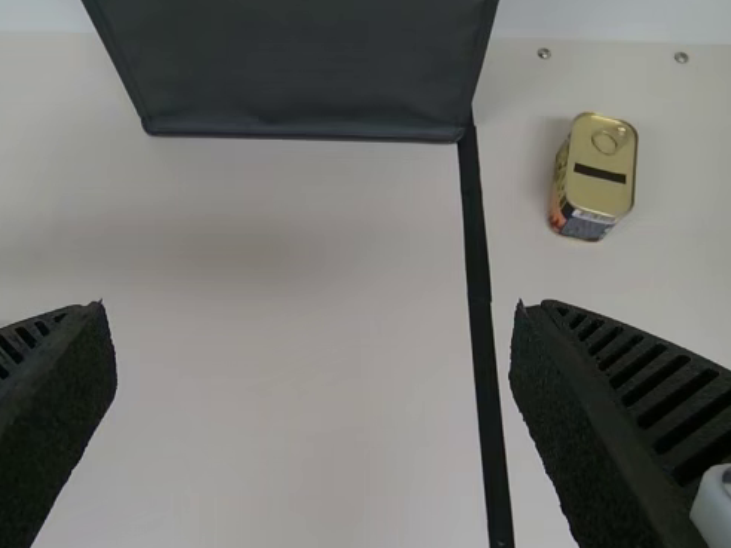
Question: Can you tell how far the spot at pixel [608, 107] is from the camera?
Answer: 56.9 cm

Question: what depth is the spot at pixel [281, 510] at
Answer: 40.1 cm

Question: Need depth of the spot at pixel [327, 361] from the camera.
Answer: 44.9 cm

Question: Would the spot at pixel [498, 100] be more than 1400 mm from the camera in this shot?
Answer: no

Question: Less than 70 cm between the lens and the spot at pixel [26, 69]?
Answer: yes

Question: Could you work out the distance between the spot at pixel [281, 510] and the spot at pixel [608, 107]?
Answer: 46.9 cm

